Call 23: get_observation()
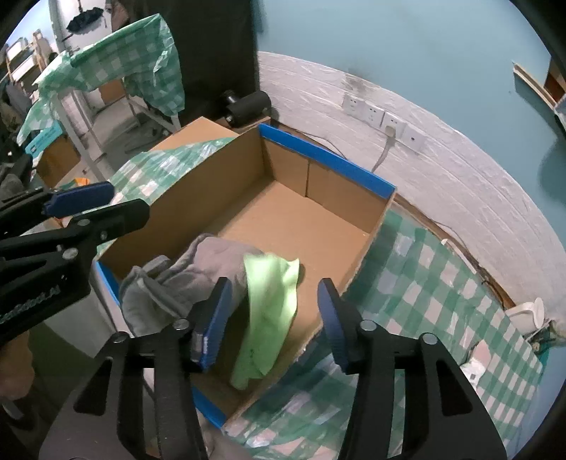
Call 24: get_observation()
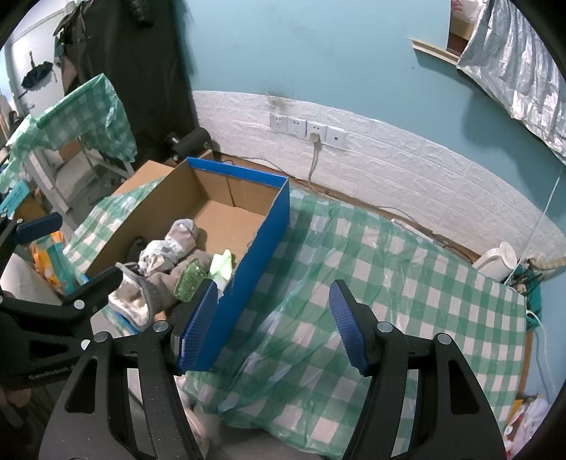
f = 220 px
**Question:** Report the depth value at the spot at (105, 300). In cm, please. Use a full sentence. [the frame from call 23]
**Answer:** As far as I can tell, the spot at (105, 300) is 60.7 cm from the camera.

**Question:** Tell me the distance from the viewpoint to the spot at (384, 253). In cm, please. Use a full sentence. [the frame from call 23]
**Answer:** Measured from the camera, the spot at (384, 253) is 29.4 cm away.

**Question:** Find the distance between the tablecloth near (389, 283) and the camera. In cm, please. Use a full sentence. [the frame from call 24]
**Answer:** The z-distance from the camera to the tablecloth near (389, 283) is 33.4 cm.

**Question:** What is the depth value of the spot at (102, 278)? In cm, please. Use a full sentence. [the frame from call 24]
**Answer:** The spot at (102, 278) is at a depth of 10.4 cm.

